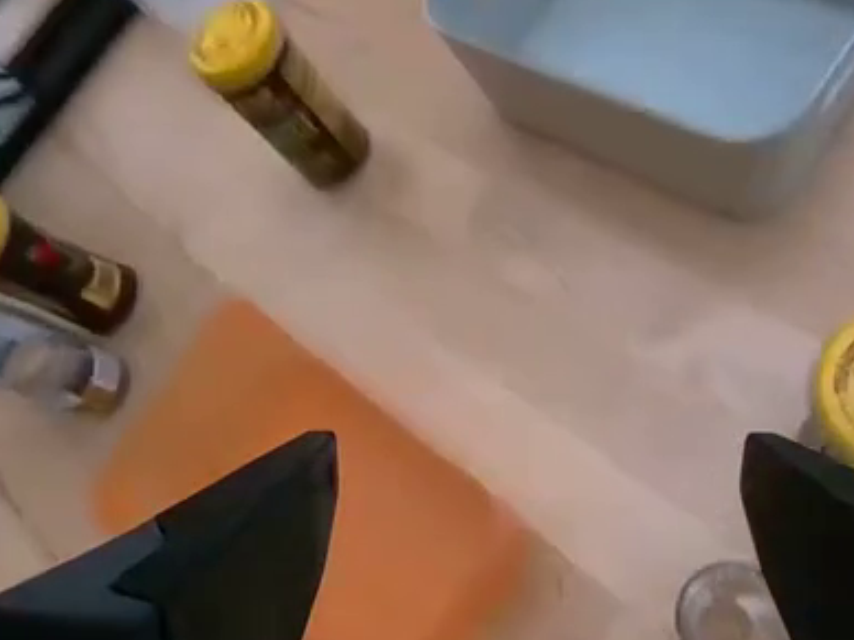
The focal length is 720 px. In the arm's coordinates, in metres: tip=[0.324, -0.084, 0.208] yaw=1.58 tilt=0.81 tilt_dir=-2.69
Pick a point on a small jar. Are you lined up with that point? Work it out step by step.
Small jar: pixel (729, 619)
Spot straight below the gripper: (714, 548)
Offset right in the image ≈ 0.009 m
Offset up in the image ≈ -0.026 m
Image right, in the arm's axes = (cos(yaw), sin(yaw)) = (cos(1.58), sin(1.58)) = (-0.009, 1.000)
Image up, in the arm's axes = (-sin(yaw), cos(yaw)) = (-1.000, -0.009)
Move = offset right × image right + offset up × image up = 0.009 × (-0.009, 1.000) + (-0.026) × (-1.000, -0.009) = (0.026, 0.009) m
New position = tip + move = (0.324, -0.084) + (0.026, 0.009) = (0.350, -0.075) m
Length of the move = √(0.026² + 0.009²) = 0.028 m
Lined up (within 0.02 m)? 0.028 ≥ 0.02, so no
